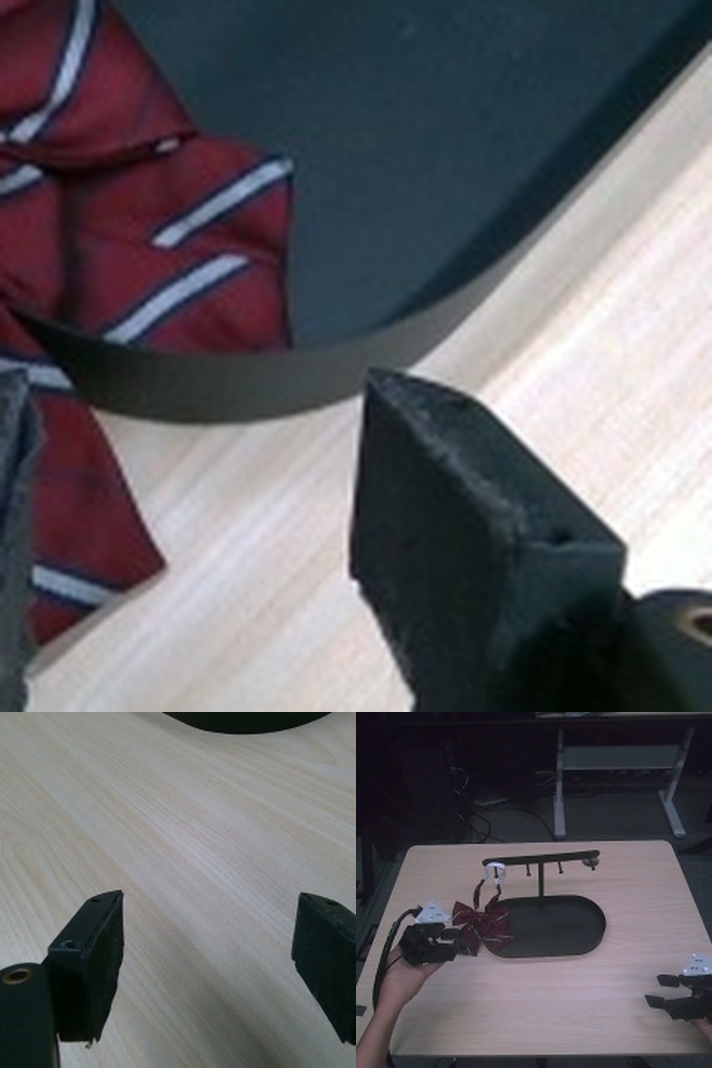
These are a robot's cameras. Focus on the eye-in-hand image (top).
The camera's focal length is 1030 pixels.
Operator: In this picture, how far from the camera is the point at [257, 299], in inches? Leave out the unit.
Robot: 8
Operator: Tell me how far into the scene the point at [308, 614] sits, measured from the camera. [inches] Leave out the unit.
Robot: 8
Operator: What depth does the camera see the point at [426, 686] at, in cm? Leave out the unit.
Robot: 9
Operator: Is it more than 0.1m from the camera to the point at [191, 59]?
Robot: yes
